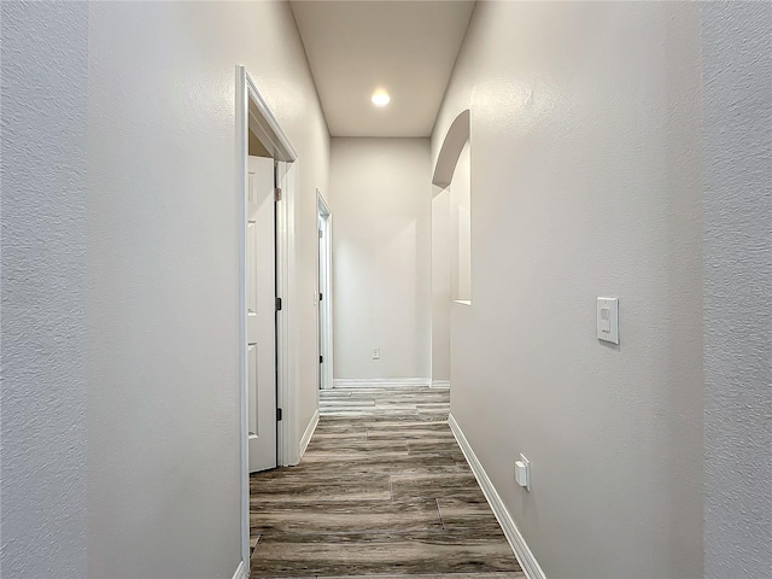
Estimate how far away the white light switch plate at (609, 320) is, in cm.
112.9
